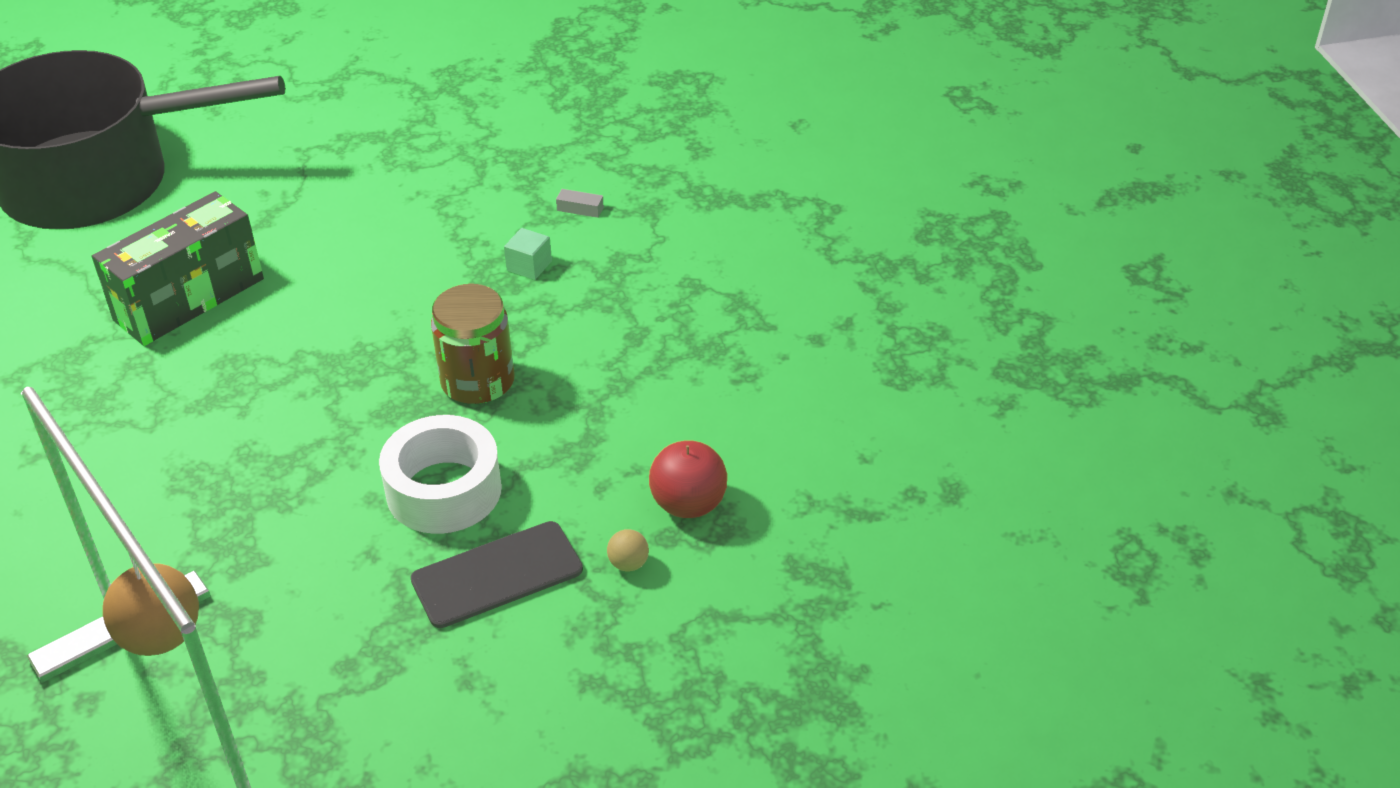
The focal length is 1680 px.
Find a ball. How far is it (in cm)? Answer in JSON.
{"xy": [146, 613], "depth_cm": 122.6}
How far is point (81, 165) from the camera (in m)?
1.88
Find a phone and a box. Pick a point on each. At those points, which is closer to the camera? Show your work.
Phone: pixel (495, 574), depth ≈ 154.0 cm
Box: pixel (178, 267), depth ≈ 176.4 cm
Comparison: 154.0 < 176.4
Closer to the camera: phone
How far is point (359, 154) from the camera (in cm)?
203.0
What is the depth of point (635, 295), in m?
1.84
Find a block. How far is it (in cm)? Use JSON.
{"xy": [579, 203], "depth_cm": 192.9}
